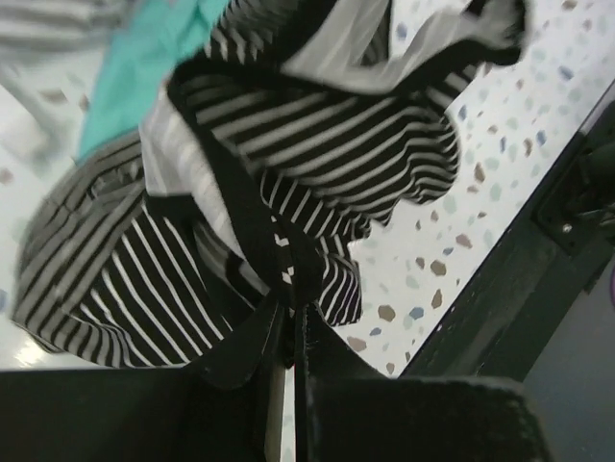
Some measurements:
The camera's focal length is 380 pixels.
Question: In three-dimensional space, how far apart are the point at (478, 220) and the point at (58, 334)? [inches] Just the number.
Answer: 14.8

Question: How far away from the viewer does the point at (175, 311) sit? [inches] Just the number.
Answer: 8.8

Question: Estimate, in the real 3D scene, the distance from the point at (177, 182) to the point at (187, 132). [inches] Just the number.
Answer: 0.7

